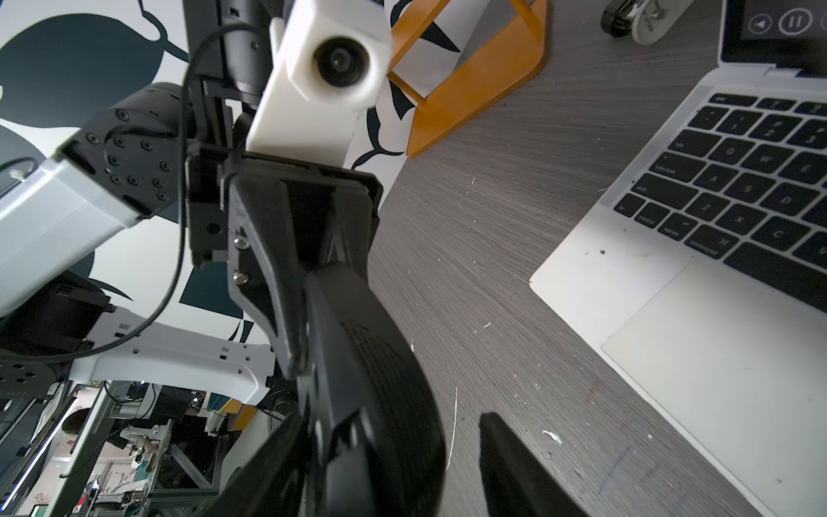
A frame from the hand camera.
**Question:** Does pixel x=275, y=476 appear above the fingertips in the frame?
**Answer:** No.

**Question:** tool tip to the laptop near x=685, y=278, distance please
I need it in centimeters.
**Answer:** Something like 23.1 centimeters.

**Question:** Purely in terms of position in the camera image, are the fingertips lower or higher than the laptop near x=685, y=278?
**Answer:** The fingertips are lower in the camera image.

